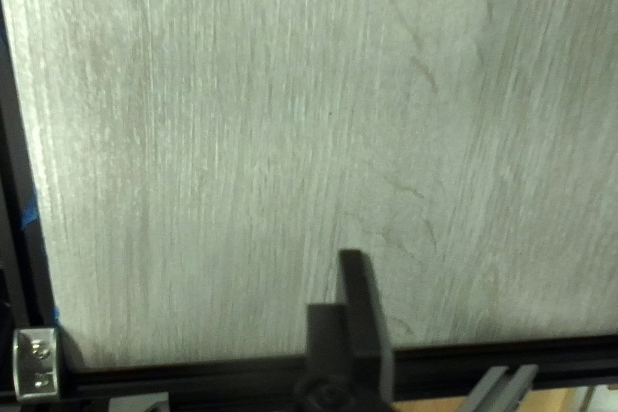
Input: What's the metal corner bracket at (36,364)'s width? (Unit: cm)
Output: 2.1 centimetres.
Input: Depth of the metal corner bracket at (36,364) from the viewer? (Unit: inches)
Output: 12.0 inches.
